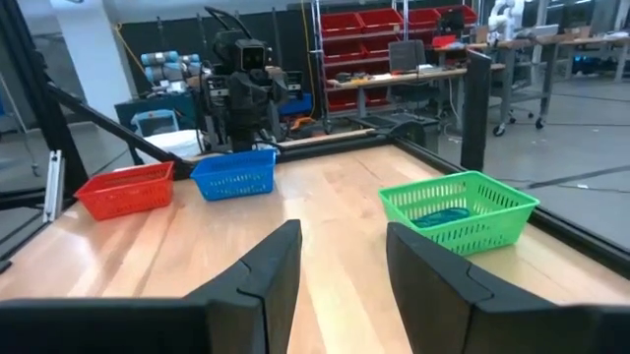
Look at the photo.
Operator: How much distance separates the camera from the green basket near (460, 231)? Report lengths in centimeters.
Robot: 33.7 cm
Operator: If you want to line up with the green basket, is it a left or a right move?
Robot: right
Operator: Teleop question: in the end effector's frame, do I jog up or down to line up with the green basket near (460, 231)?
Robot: down
